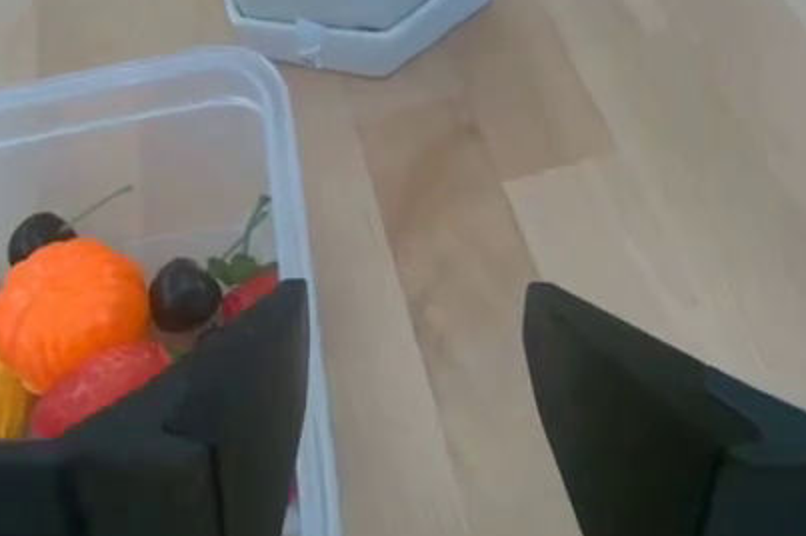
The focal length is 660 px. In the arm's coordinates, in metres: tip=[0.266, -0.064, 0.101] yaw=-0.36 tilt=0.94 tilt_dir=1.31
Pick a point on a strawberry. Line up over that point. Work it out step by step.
Strawberry: pixel (119, 371)
Spot straight below the gripper: (432, 476)
Offset right in the picture ≈ -0.086 m
Offset up in the picture ≈ 0.021 m
Picture right, in the arm's axes = (cos(yaw), sin(yaw)) = (cos(-0.36), sin(-0.36)) = (0.936, -0.352)
Picture up, in the arm's axes = (-sin(yaw), cos(yaw)) = (0.352, 0.936)
Move = offset right * picture right + offset up * picture up = -0.086 * (0.936, -0.352) + 0.021 * (0.352, 0.936) = (-0.073, 0.050) m
Goal = tip + move = (0.266, -0.064) + (-0.073, 0.050) = (0.193, -0.014) m
Distance to move = sqrt((-0.073)^2 + 0.050^2) = 0.088 m
Lined up before the move (within 0.02 m)? 0.088 >= 0.02, so no
